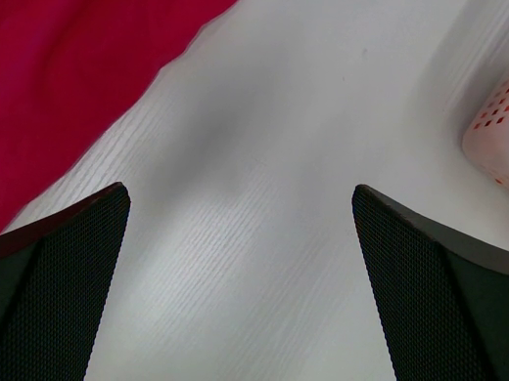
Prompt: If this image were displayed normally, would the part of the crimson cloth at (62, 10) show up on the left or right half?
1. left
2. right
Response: 1. left

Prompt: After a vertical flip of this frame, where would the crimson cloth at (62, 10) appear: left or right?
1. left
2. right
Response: 1. left

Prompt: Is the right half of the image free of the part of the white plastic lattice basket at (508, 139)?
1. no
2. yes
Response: 1. no

